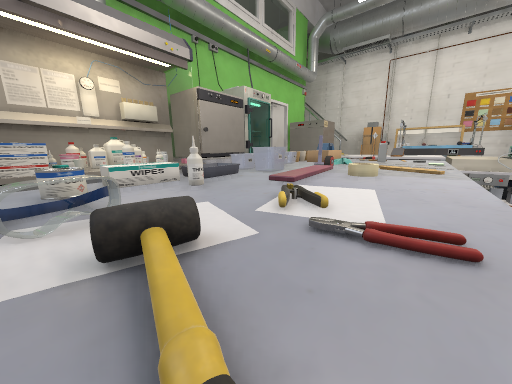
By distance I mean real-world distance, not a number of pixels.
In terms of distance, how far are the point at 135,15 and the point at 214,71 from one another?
43.30 inches

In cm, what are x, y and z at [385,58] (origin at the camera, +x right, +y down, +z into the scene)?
(324.1, -334.1, 519.3)

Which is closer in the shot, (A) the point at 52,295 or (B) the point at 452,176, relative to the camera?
(A) the point at 52,295

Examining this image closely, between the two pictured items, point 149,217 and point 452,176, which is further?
point 452,176

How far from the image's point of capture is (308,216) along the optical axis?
34.7 cm

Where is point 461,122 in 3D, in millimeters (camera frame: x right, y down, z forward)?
(4505, -1524, 4550)

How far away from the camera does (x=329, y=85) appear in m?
6.110

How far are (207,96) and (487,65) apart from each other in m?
5.764

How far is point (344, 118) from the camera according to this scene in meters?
6.010

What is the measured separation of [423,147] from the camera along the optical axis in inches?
163.80

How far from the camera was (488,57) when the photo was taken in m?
4.174

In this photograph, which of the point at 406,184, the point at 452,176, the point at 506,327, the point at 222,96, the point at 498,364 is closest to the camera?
the point at 498,364

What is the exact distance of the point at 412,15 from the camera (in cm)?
414.9

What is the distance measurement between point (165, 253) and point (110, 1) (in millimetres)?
2985

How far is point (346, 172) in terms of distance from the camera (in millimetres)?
943

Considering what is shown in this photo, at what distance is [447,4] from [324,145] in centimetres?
454.9

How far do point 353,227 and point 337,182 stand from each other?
44.5 cm

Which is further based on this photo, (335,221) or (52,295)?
(335,221)

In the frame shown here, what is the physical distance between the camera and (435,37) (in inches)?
180.64

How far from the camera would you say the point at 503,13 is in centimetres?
378.7

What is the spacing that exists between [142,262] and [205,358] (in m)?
0.158

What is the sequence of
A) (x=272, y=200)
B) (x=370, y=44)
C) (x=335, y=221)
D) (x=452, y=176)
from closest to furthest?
(x=335, y=221) → (x=272, y=200) → (x=452, y=176) → (x=370, y=44)

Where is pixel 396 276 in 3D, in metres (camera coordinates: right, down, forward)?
(0.124, 0.075, 0.184)
